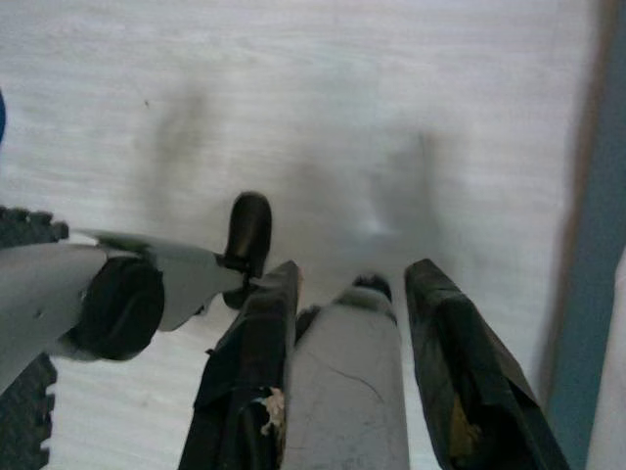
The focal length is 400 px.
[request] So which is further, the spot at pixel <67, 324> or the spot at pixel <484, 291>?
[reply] spot at pixel <484, 291>
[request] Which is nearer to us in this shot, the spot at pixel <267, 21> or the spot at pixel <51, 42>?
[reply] spot at pixel <267, 21>
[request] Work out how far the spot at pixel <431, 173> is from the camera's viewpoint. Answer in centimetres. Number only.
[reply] 56.9
